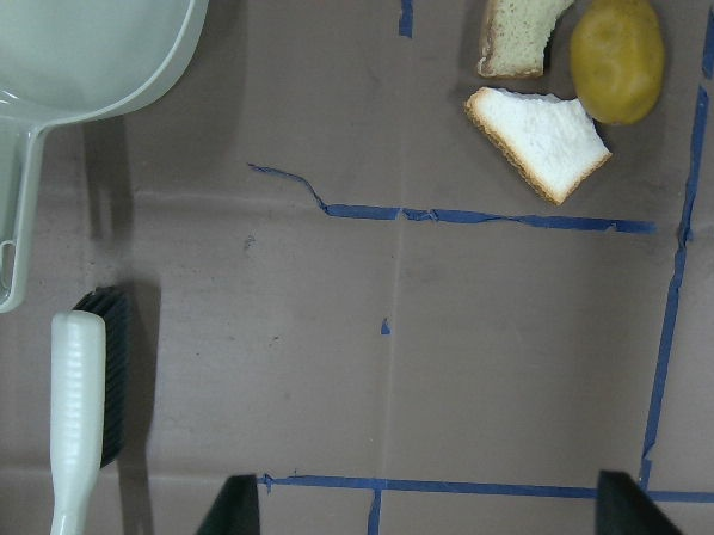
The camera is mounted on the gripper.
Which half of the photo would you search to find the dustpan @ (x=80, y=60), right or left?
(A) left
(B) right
A
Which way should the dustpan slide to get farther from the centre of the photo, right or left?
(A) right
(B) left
B
